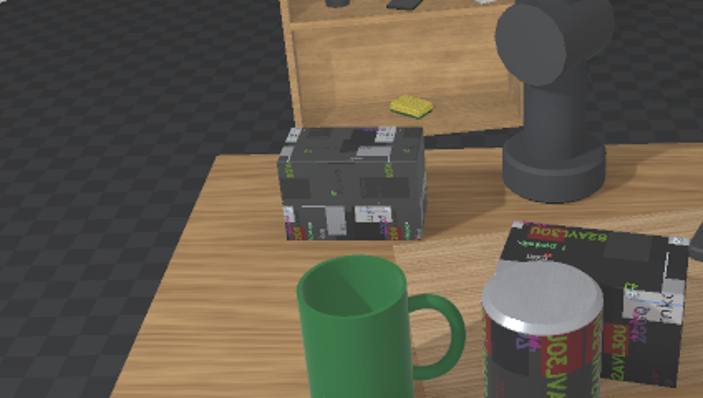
what is distance between the mug located at (367, 345) and the box located at (353, 183)
Use millimeters. Leave out the unit.
=> 243
Is the can located at (543, 345) nearer than 500 mm to the camera or not?
=> No.
What distance separates the spot at pixel (146, 261) from the camera in millimeters? Leave out the unit.
=> 2217
At what distance from the camera does the box located at (353, 183) appear in millimeters? Leave out the unit.
=> 872
depth from camera for the mug located at (367, 345)
Use millimeters. Leave out the unit.
=> 653
